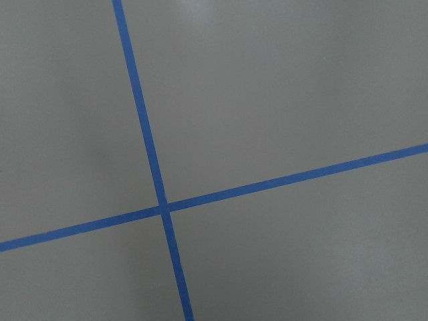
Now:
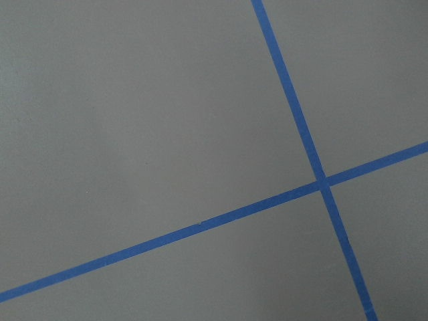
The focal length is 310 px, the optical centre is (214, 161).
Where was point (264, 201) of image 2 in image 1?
[109, 219]
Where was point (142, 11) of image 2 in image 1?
[17, 28]
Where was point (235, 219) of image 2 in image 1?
[80, 232]
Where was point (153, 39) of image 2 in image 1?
[24, 55]
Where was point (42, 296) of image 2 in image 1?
out of view
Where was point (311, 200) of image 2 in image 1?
[152, 222]
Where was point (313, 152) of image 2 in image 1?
[159, 180]
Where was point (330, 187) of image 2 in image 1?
[170, 213]
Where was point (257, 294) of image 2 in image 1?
[92, 303]
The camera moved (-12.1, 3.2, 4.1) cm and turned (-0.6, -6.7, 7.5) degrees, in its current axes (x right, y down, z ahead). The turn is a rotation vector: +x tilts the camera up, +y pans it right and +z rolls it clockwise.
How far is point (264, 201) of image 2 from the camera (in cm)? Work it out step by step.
In image 1: (109, 219)
Lens distortion: small
Corrected for the turn = (109, 219) rotated by (0.6, 6.7, -7.5) degrees = (156, 224)
Shift in x = 156 - 264 = -108 px
Pixels from centre = 156 - 214 = -58 px
Depth = (focal length * move right - pixels from centre * move ahead) / shift = (310 * (-12.1) - (-58) * 4.1) / (-108) = (-3751 - (-237.8)) / (-108) = -3513.2 / (-108) = 32.5 cm
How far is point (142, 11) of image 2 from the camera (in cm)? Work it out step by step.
In image 1: (17, 28)
Lens distortion: small
Corrected for the turn = (17, 28) rotated by (0.6, 6.7, -7.5) degrees = (49, 56)
Shift in x = 49 - 142 = -93 px
Pixels from centre = 49 - 214 = -165 px
Depth = (focal length * move right - pixels from centre * move ahead) / shift = (310 * (-12.1) - (-165) * 4.1) / (-93) = (-3751 - (-676.5)) / (-93) = -3074.5 / (-93) = 33.1 cm
